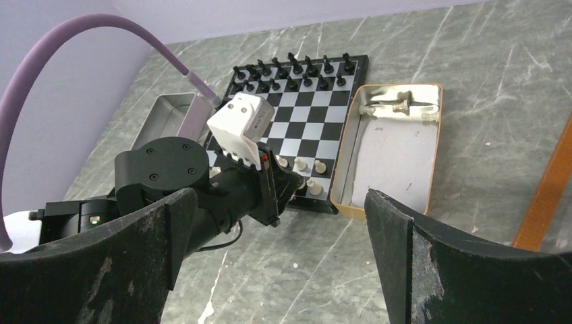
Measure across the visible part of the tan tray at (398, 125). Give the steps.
True size: about 12.8 cm
Opposite edges: (341, 143), (435, 157)
Apparent size = sqrt((435 - 341)^2 + (157 - 143)^2) = 95 px
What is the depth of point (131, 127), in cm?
71.4
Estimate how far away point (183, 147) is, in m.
0.242
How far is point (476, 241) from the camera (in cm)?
8.0
